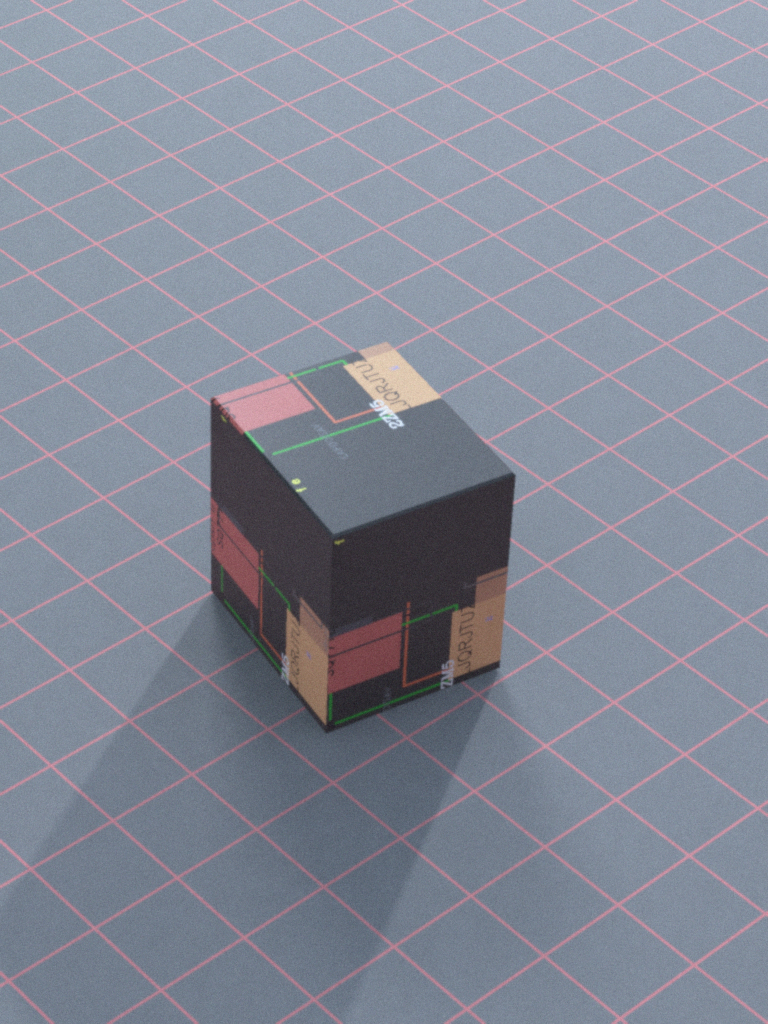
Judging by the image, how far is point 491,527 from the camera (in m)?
0.803

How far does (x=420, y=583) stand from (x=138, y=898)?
4.62 inches

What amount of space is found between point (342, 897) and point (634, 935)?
78 millimetres

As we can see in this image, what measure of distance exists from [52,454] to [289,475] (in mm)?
145

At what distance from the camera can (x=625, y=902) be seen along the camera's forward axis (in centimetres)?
77.3

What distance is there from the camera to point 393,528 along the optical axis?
0.782 metres

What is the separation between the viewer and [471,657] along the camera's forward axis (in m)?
0.832

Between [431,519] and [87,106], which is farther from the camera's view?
[87,106]

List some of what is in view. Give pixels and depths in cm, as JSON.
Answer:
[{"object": "box", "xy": [359, 534], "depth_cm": 77.6}]

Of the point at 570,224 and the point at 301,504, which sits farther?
the point at 570,224

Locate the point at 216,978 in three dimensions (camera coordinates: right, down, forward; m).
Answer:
(-0.044, 0.121, 0.747)

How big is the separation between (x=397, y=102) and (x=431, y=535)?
33.2cm

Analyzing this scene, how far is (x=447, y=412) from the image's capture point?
32.08 inches

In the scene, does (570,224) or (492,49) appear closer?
(570,224)

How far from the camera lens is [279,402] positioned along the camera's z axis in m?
0.816

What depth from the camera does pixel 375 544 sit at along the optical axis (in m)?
0.782

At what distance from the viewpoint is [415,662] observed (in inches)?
32.29

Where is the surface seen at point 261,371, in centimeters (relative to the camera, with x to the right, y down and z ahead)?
(-4.0, -4.6, 95.0)
